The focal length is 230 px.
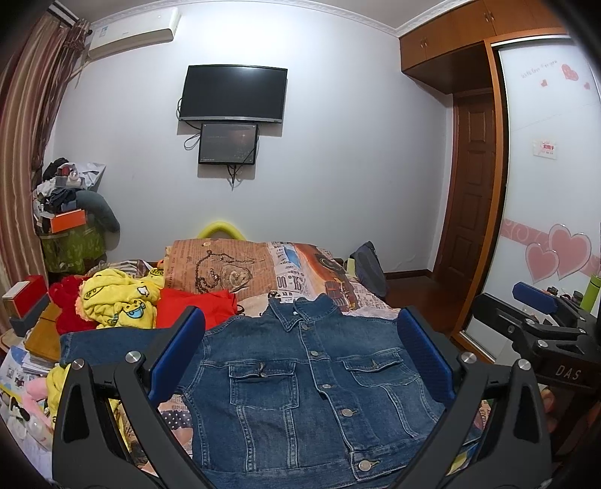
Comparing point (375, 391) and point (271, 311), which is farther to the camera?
point (271, 311)

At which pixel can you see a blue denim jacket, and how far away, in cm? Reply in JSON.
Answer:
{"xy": [316, 395], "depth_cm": 31.8}

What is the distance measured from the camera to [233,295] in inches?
24.98

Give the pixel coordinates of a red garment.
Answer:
(197, 302)

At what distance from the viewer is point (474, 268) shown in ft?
5.32

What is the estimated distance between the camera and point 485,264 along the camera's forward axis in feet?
3.26

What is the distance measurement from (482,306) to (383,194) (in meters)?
1.90

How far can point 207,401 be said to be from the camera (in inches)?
11.42

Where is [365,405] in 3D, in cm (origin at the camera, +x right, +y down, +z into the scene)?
(9.4, 23.6, 26.4)

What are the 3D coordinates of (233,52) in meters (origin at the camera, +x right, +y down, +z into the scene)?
(-0.486, -1.371, 1.198)

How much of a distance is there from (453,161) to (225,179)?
6.919 ft

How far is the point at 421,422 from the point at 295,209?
1.57 m

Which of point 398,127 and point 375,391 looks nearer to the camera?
point 375,391

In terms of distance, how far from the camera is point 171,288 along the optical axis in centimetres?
64.0

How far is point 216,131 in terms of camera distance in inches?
51.57

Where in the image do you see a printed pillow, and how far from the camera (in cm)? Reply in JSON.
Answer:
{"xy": [225, 267], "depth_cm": 80.5}

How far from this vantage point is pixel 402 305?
1701 millimetres

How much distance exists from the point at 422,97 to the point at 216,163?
77.21 inches

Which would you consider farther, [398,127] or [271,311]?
[398,127]

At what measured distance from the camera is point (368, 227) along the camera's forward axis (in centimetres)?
191.6
